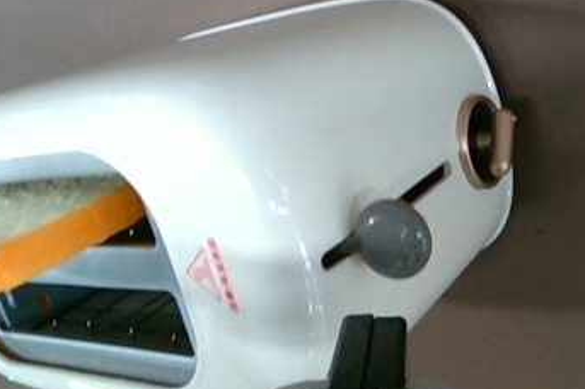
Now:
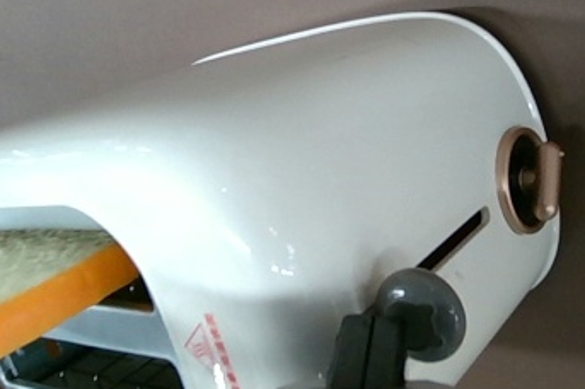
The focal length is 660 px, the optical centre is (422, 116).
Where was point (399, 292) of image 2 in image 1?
[376, 220]
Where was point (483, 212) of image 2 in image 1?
[445, 166]
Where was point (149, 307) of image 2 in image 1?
[151, 244]
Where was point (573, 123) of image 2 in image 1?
[525, 95]
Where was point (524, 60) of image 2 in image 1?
[482, 38]
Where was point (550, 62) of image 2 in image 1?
[505, 40]
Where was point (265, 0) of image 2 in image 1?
out of view
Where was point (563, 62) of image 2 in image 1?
[517, 40]
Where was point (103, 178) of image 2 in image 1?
[115, 124]
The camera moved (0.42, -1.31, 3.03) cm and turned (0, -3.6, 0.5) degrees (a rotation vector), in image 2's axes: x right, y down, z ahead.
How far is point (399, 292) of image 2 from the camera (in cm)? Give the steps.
In image 1: (376, 220)
Lens distortion: small
Corrected for the turn = (376, 220) rotated by (0, 3.6, -0.5) degrees = (418, 220)
Shift in y = 220 - 292 = -72 px
Pixels from centre = 220 - 116 = 104 px
Depth = (focal length × move down - pixels from centre × move ahead) / shift = (660 × (-1.31) - 104 × 3.03) / (-72) = (-864.6 - 315.12) / (-72) = -1179.72 / (-72) = 16.4 cm
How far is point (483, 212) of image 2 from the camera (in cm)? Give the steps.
In image 1: (445, 166)
Lens distortion: small
Corrected for the turn = (445, 166) rotated by (0, 3.6, -0.5) degrees = (487, 166)
Shift in y = 166 - 212 = -46 px
Pixels from centre = 166 - 116 = 50 px
Depth = (focal length × move down - pixels from centre × move ahead) / shift = (660 × (-1.31) - 50 × 3.03) / (-46) = (-864.6 - 151.5) / (-46) = -1016.1 / (-46) = 22.1 cm
